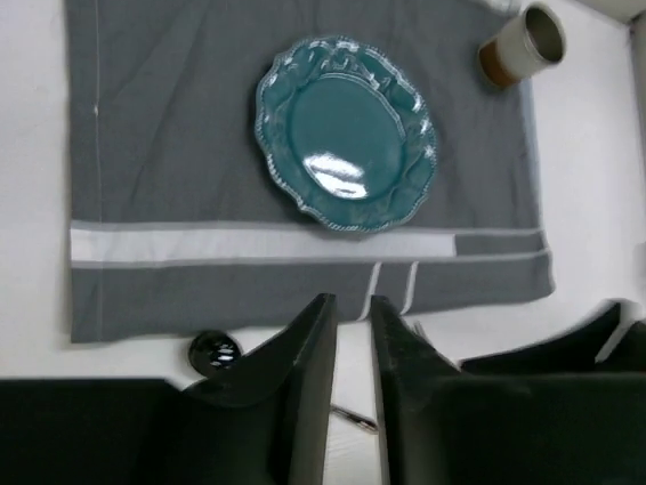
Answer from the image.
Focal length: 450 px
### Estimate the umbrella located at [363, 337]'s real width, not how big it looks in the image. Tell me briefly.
No umbrella in view, so I can't say.

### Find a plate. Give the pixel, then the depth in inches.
[345, 134], 18.0 inches

